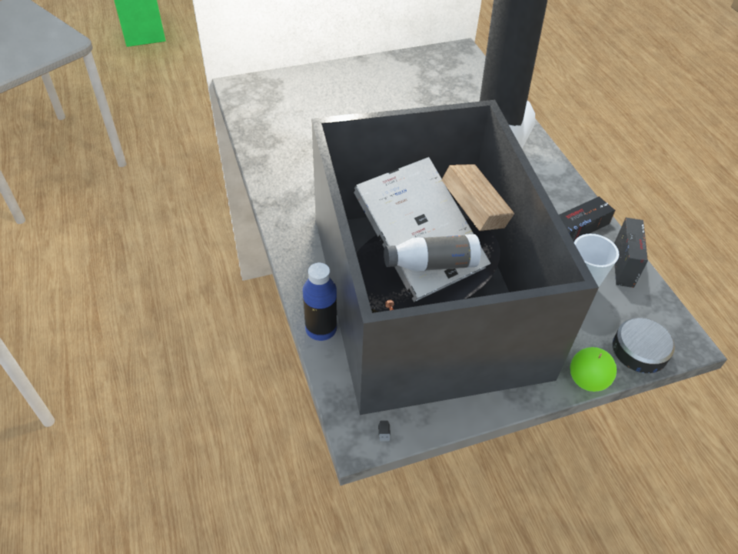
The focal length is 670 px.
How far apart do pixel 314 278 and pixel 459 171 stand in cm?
27.8

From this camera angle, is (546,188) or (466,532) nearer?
(546,188)

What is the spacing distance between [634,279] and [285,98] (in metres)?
0.803

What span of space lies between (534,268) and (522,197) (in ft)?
0.351

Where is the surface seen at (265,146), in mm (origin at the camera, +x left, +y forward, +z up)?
(206, 1340, 259)

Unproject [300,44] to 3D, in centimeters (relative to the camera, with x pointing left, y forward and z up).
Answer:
(15.3, 149.3, 51.6)

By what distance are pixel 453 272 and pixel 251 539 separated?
0.886m

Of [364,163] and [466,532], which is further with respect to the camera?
[466,532]

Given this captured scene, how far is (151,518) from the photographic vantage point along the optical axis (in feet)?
5.065

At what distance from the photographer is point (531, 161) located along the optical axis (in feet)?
4.382

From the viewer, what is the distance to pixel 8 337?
6.080ft

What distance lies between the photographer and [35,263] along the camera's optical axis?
6.653ft

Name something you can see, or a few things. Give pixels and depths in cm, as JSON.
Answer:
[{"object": "block", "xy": [477, 197], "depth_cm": 99.1}]

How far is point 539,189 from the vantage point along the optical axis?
37.55 inches

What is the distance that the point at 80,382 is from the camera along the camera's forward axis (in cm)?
176.8

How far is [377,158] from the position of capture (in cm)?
111.5

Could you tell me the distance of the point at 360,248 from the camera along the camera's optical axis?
1.152 meters

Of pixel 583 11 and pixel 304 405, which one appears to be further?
pixel 583 11
